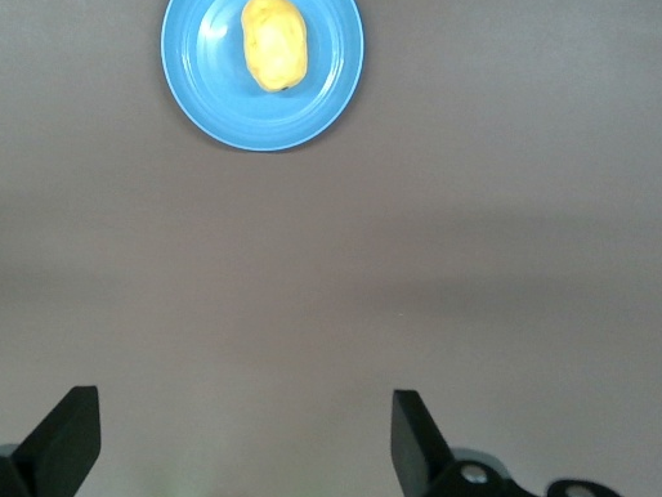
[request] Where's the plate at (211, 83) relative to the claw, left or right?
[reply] left
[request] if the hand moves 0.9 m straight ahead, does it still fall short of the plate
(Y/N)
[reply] N
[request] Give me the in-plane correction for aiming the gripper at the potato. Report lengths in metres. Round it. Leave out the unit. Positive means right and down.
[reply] [0.01, -0.19]
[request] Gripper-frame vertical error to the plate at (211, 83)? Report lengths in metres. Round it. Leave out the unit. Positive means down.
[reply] -0.16
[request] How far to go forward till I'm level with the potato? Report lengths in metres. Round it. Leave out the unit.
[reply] 0.32
